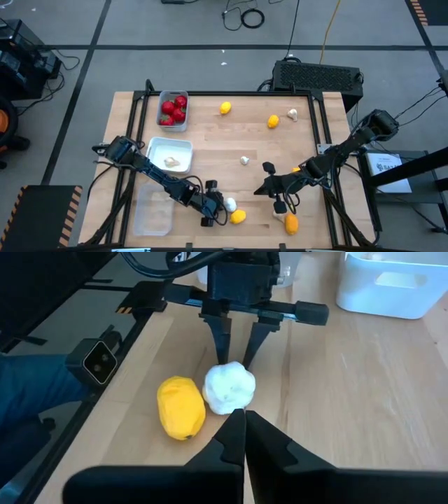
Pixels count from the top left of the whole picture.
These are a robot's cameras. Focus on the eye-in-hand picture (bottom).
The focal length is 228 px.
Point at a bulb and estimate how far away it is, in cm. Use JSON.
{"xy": [229, 387], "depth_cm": 22.9}
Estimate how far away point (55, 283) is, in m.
1.999
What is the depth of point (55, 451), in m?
0.244
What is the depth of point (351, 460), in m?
0.218
